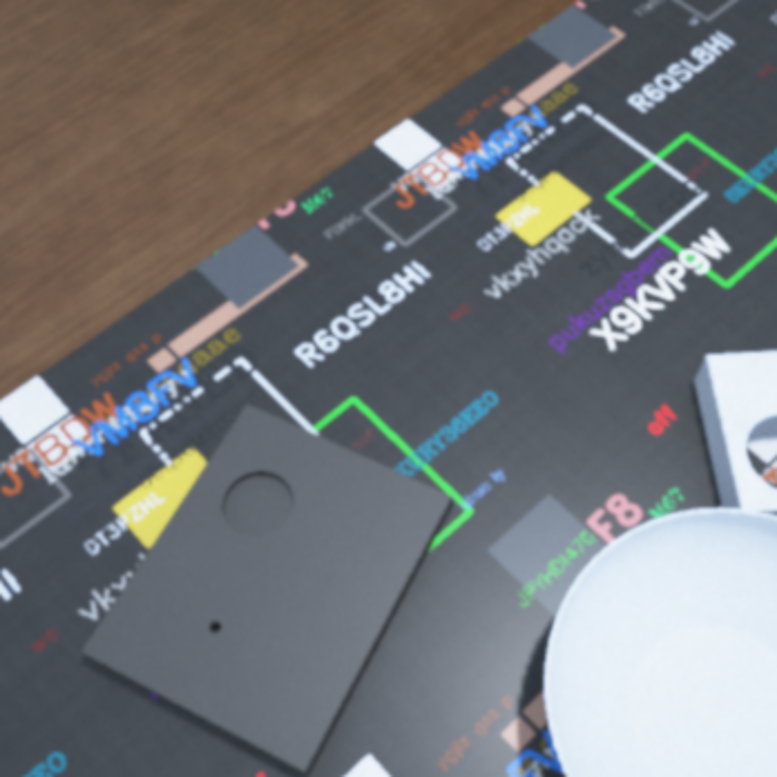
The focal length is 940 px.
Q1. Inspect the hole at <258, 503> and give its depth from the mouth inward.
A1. 0.3 centimetres

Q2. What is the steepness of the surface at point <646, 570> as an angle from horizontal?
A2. 43°

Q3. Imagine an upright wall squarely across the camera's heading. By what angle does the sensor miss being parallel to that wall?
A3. 59°

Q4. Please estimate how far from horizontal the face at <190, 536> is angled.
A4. 0°

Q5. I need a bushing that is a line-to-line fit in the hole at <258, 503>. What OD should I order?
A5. 2.6 centimetres

